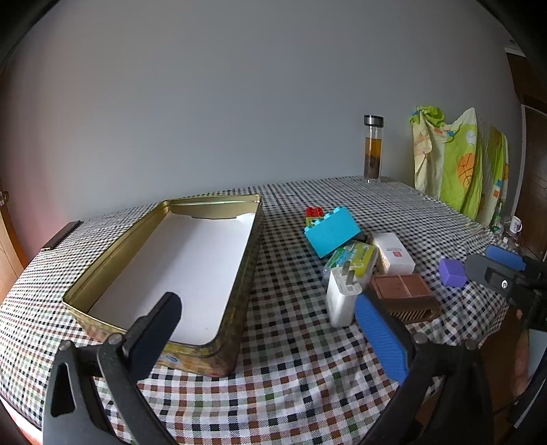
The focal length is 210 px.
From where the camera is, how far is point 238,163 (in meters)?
0.551

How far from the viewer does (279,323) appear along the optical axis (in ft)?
0.615

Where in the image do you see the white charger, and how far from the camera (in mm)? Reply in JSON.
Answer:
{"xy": [340, 301], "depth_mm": 156}

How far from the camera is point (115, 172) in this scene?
0.469m

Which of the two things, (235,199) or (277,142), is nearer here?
(235,199)

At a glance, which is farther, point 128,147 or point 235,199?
point 128,147

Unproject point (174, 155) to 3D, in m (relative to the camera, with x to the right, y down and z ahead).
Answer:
(-0.252, -0.212, 0.498)

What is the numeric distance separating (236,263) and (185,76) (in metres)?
0.502

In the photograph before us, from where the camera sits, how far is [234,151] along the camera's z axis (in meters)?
0.532

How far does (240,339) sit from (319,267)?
5.40 inches

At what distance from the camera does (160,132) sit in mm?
460

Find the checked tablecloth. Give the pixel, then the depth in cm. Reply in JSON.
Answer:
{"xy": [291, 370], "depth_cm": 14.3}

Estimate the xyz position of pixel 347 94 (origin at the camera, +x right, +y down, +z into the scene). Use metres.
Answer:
(0.248, -0.431, 0.509)

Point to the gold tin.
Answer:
[239, 308]

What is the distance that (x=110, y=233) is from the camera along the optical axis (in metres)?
0.373

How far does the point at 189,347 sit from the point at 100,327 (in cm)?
9.1

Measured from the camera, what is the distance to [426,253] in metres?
0.259

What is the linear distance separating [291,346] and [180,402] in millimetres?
107

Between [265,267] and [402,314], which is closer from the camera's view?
[402,314]

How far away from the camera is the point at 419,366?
4.4cm
